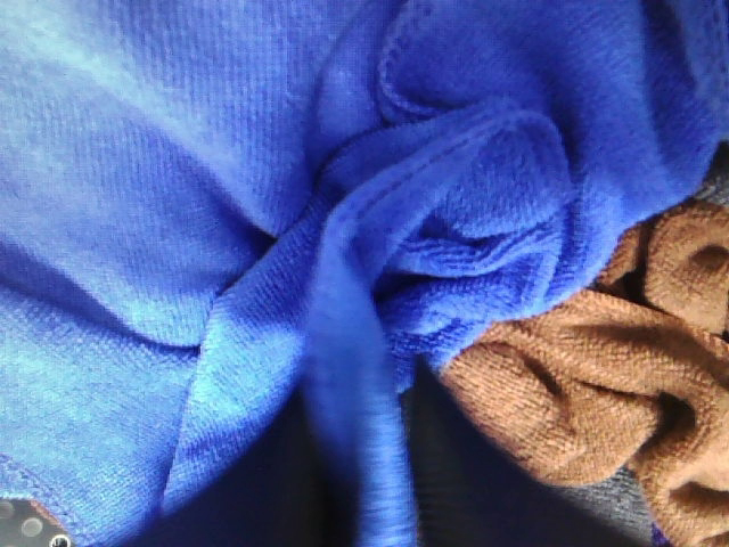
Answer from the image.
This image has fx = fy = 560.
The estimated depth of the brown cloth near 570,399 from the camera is 15.0 centimetres.
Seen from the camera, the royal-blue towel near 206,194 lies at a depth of 11.9 centimetres.
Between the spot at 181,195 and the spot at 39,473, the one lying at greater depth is the spot at 39,473.
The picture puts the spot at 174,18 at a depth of 8.9 centimetres.
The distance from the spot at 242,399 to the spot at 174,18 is 8.8 centimetres.
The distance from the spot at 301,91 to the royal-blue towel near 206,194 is 3.2 centimetres.
